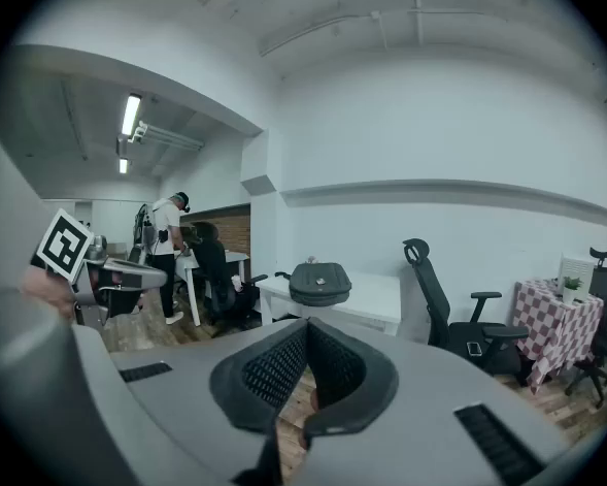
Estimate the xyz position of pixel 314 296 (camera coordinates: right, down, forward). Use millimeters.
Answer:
(48, 234, 656)

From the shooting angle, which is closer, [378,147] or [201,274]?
[378,147]

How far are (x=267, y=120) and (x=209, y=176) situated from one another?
1.521 meters

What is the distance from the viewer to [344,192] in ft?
4.454

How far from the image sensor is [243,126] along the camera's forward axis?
4.281 feet

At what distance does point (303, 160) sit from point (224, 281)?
4.237 feet

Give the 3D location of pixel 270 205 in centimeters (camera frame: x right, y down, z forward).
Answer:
(-34.4, -38.4, 157.6)

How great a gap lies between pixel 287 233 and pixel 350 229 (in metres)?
0.673

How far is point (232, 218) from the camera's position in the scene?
87.40 inches

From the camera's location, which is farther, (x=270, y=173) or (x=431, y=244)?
(x=270, y=173)

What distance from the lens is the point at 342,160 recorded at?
1189 millimetres

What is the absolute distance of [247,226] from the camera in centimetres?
206.2

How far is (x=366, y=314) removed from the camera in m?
0.574

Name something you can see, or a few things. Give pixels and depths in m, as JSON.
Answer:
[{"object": "bag", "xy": [322, 282], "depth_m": 0.835}]

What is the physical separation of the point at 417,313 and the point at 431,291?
59.6 centimetres

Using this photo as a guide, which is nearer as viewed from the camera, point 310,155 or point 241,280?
point 310,155

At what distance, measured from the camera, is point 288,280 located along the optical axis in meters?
1.005

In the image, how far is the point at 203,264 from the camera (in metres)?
1.238
